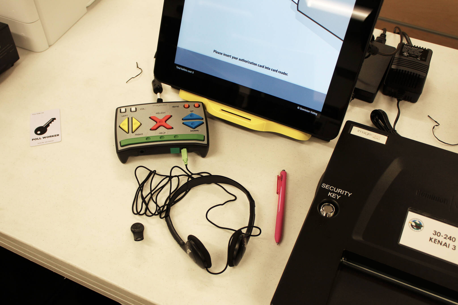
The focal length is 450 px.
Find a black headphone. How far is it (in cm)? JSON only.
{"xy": [195, 242], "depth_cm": 69.5}
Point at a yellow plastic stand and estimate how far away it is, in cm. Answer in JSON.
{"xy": [243, 117], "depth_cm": 86.9}
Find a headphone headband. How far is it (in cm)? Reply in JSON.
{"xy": [208, 181], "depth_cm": 80.3}
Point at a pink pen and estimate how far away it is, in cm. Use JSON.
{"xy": [280, 205], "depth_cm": 78.0}
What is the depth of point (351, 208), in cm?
68.6
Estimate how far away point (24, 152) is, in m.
0.830
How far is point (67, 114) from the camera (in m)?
0.893
